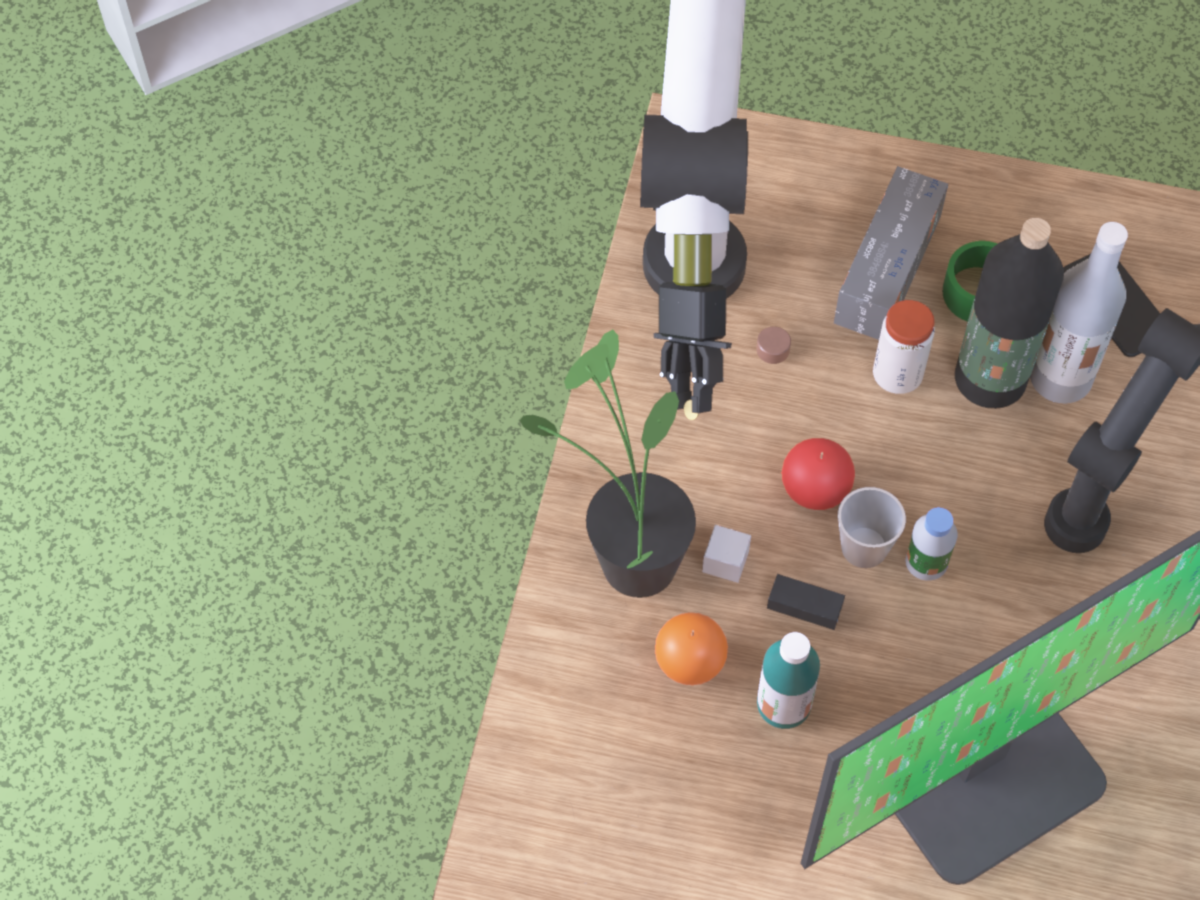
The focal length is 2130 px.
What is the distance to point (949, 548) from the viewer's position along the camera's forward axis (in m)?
2.372

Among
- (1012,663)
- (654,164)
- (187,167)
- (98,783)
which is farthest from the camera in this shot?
(187,167)

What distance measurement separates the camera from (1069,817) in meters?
2.289

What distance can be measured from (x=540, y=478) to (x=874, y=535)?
0.914 metres

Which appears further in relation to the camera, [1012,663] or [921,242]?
[921,242]

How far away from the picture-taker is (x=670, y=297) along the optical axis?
2.235 m

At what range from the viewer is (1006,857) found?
7.440 feet

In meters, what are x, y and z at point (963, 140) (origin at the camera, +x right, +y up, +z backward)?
(0.612, 0.521, -3.582)

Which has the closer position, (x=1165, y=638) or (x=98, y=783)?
(x=1165, y=638)

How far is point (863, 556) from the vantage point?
7.883 feet

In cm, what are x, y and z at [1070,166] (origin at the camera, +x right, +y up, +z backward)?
(78.6, 47.4, -355.6)

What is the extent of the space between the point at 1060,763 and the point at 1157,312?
0.609 meters

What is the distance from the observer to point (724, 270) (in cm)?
259.8

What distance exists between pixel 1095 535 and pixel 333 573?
124.0 centimetres

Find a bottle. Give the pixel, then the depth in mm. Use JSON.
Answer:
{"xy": [1009, 317], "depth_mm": 2370}

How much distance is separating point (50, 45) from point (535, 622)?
179.0 centimetres

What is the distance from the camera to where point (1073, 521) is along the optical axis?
7.928 feet

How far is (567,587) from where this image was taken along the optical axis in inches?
95.71
